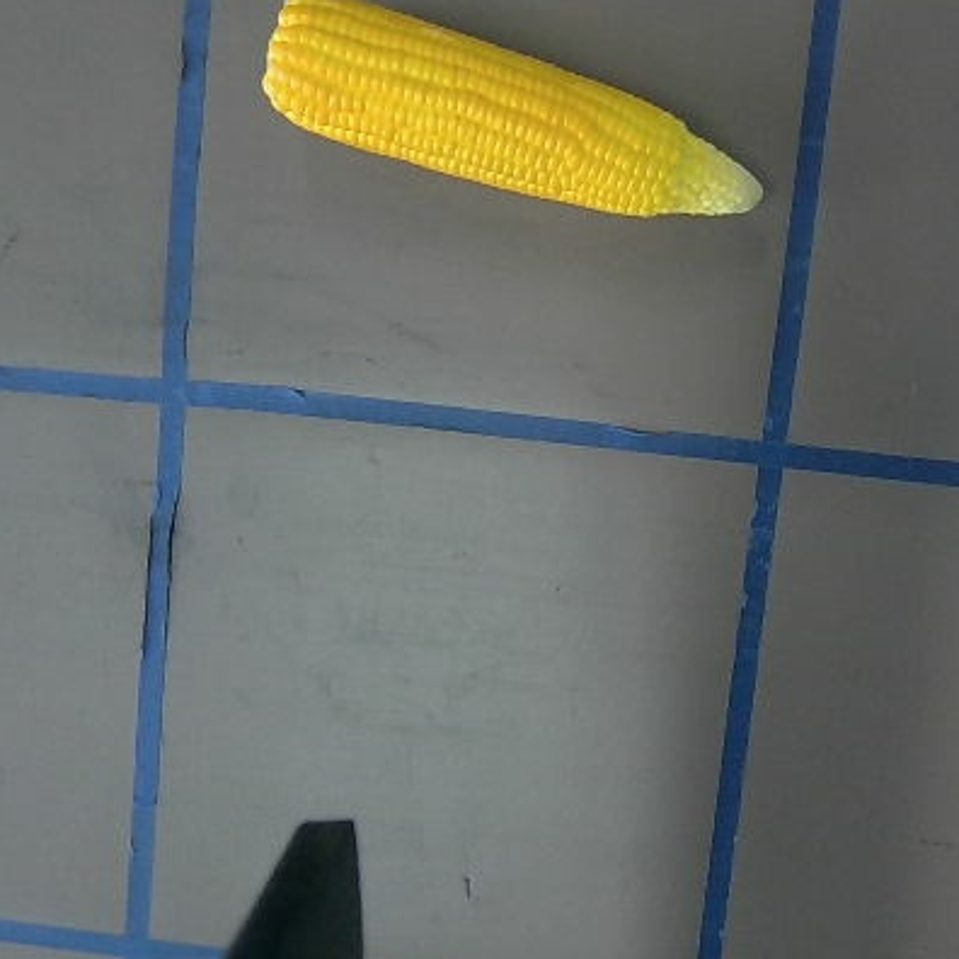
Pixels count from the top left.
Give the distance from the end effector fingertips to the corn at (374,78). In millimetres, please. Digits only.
303
